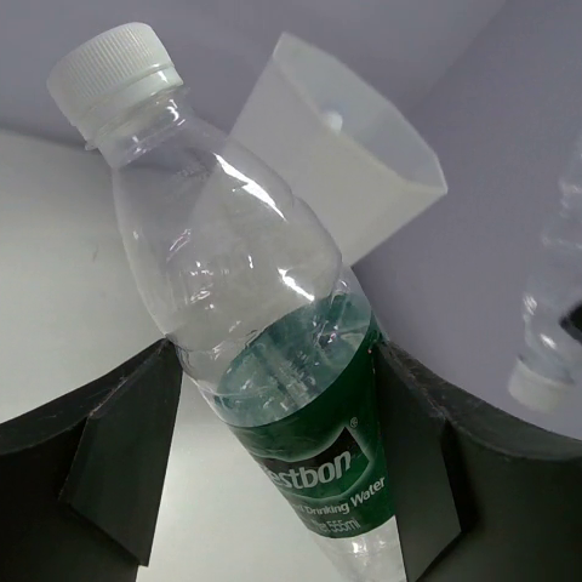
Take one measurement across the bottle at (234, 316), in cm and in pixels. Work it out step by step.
Actual span ≈ 5.7 cm
Edge pixels: (177, 351), (340, 253)
Apparent span = √((340 - 177)² + (351 - 253)²) = 190 px
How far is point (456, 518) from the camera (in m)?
0.073
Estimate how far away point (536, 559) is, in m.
0.055
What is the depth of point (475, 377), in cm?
72.8
